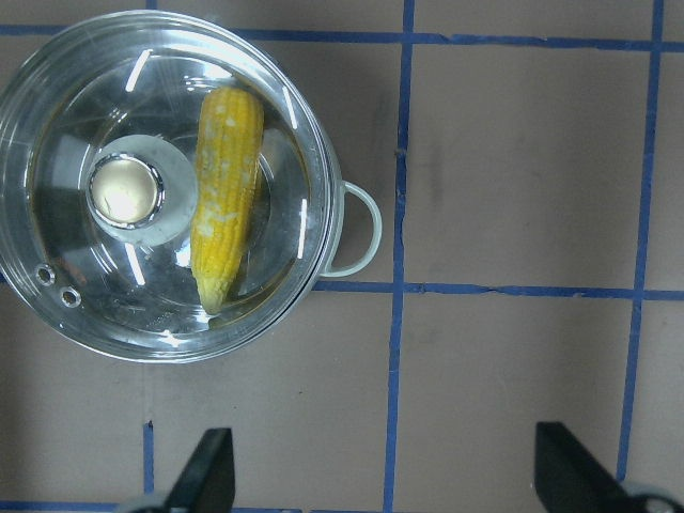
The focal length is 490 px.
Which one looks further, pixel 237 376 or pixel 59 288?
pixel 237 376

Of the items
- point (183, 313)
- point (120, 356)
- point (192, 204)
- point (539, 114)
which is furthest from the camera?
point (539, 114)

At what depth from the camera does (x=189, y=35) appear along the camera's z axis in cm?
33.9

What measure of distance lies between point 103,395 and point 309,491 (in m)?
0.23

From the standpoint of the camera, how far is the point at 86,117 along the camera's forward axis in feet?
1.24

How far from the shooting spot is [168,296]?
43.8 cm

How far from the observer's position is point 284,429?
0.50 metres

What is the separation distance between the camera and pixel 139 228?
11.61 inches

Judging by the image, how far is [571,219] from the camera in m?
0.48

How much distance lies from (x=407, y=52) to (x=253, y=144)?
0.18m

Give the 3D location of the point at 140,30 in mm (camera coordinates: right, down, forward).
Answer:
(-142, -152, 336)

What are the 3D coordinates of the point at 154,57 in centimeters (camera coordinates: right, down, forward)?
(-14.1, -14.2, 35.7)

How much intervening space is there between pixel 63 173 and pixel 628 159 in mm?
501

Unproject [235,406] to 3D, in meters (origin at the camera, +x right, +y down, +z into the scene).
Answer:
(-0.114, 0.155, 0.498)

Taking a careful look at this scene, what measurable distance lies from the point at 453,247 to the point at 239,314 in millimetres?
222

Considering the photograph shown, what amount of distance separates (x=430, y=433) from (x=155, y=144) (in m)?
0.38

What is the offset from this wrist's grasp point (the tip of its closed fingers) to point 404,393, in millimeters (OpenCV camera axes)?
(46, 81, 337)

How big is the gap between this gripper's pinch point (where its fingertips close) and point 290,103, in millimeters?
253

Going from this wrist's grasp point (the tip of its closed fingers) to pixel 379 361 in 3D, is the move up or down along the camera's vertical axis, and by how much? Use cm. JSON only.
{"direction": "down", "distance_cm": 4.9}

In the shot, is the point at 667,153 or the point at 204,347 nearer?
the point at 204,347

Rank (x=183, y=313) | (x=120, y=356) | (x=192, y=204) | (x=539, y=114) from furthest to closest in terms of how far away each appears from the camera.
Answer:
(x=539, y=114) → (x=183, y=313) → (x=120, y=356) → (x=192, y=204)

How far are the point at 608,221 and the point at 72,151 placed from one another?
1.581 ft

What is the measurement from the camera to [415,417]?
0.50 metres

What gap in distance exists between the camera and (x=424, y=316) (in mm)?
490

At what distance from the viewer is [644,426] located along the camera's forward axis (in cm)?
50.0

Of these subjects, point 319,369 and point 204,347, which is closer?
point 204,347

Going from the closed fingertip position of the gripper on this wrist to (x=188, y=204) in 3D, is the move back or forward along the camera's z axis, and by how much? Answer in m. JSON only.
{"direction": "forward", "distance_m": 0.152}
